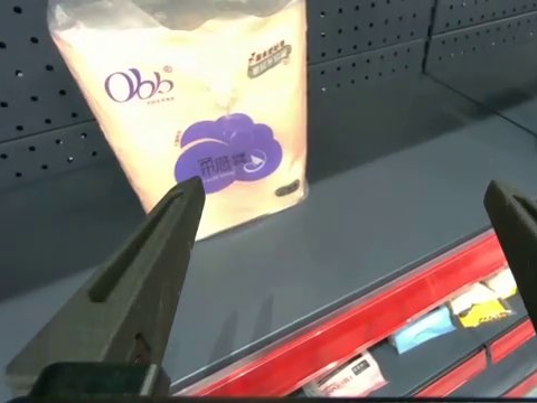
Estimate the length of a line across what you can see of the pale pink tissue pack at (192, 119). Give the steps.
Physical size ≈ 15.8 cm
Endpoints: (97, 119), (305, 119)
Apparent size = 305 - 97 = 208 px
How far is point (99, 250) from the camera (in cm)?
35.9
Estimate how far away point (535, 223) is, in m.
0.11
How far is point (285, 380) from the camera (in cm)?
28.9
